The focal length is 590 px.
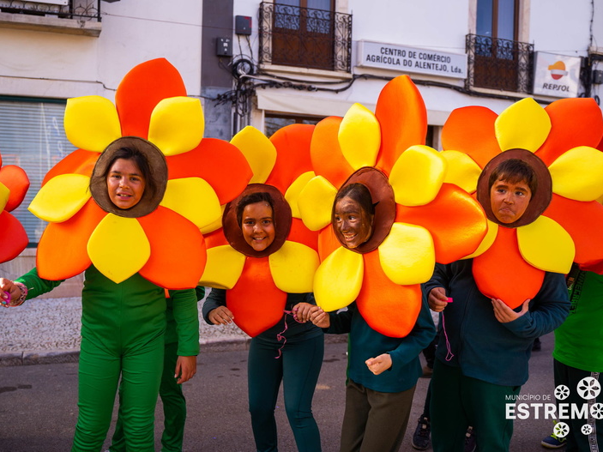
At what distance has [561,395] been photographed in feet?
10.5

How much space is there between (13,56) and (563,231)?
26.4ft

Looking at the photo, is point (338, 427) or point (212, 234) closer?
point (212, 234)

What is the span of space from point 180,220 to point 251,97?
7231mm

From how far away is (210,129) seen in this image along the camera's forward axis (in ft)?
30.6

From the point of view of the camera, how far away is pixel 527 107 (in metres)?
2.59

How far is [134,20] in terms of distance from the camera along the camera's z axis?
8.74m

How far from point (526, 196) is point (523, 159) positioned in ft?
0.60

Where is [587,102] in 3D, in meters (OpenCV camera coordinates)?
(1.28, -0.55, 2.63)

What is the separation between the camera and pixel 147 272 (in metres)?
2.49

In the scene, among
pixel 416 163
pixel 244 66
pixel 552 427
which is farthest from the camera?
pixel 244 66

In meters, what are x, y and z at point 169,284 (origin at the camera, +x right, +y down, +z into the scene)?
(-0.56, 0.25, 2.46)

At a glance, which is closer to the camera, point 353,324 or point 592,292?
point 353,324

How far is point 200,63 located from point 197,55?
0.44 feet

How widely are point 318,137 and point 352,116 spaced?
23 centimetres

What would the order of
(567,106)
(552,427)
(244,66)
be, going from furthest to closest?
(244,66) > (552,427) > (567,106)

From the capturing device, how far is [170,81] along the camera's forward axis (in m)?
2.61

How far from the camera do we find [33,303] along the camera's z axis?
7.80m

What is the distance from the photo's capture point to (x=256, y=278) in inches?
109

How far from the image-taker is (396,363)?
91.1 inches

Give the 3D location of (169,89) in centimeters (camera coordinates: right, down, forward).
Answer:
(-59, -61, 261)

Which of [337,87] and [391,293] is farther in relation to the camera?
[337,87]

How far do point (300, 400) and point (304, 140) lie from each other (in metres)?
1.28
